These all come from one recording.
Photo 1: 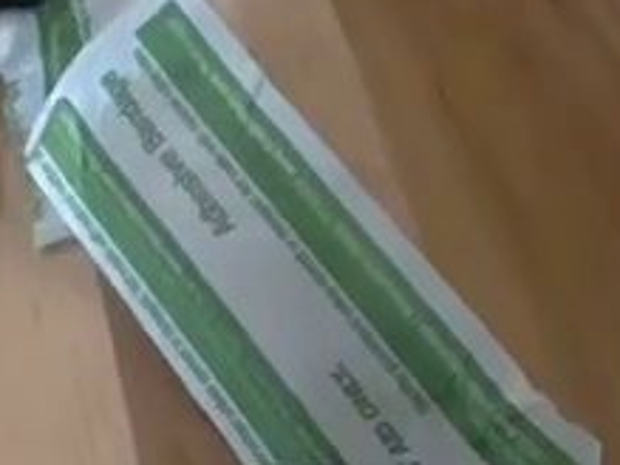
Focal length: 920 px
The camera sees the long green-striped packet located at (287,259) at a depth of 12.5 centimetres.
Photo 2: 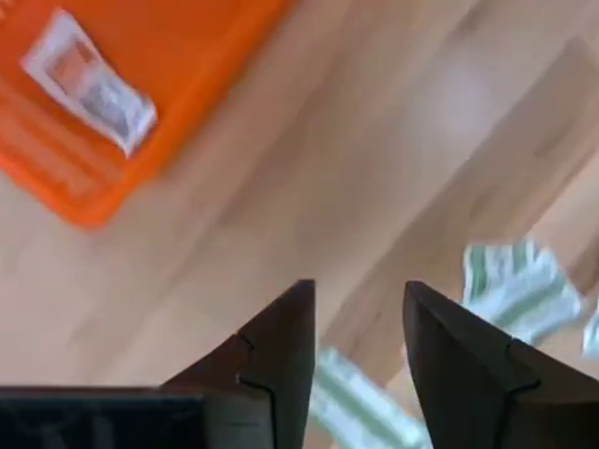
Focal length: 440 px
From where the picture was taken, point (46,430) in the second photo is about 3.6 centimetres away.
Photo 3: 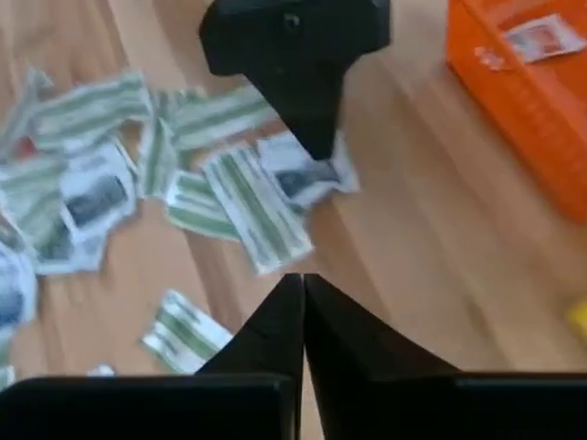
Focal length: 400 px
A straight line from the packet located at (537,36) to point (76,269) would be 31.5 centimetres long.
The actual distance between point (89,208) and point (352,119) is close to 17.2 centimetres.
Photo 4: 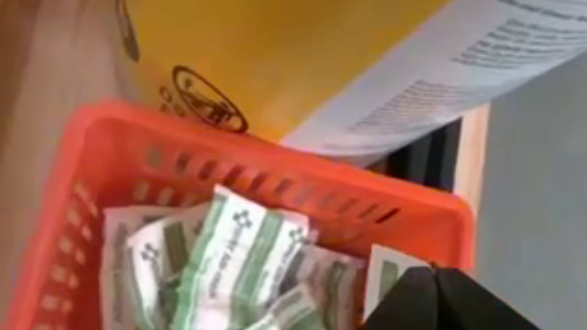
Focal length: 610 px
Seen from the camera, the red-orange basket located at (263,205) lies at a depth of 18.3 centimetres.
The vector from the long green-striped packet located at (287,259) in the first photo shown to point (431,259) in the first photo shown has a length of 1.9 centimetres.
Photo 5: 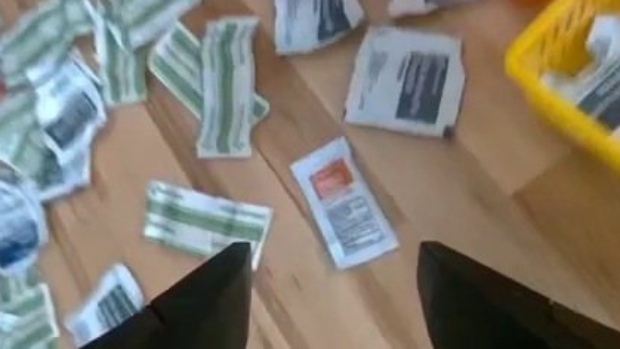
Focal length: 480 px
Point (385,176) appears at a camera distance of 24.6 centimetres.
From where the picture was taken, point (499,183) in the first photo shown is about 12.6 centimetres away.
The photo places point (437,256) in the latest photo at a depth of 9.5 centimetres.
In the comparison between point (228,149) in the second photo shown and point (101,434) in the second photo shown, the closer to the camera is point (101,434) in the second photo shown.
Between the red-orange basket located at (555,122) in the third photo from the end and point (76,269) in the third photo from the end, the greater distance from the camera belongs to point (76,269) in the third photo from the end.
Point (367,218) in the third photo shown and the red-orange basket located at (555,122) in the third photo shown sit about 9.8 centimetres from each other.
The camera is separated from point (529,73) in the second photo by 19.2 centimetres.
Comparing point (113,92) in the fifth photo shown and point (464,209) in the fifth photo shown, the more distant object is point (113,92) in the fifth photo shown.
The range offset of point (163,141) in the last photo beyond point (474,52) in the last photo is 4.5 centimetres.
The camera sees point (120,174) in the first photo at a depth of 13.3 centimetres.
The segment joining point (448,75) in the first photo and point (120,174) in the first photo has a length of 4.8 centimetres.
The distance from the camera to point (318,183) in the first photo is 12.8 centimetres.
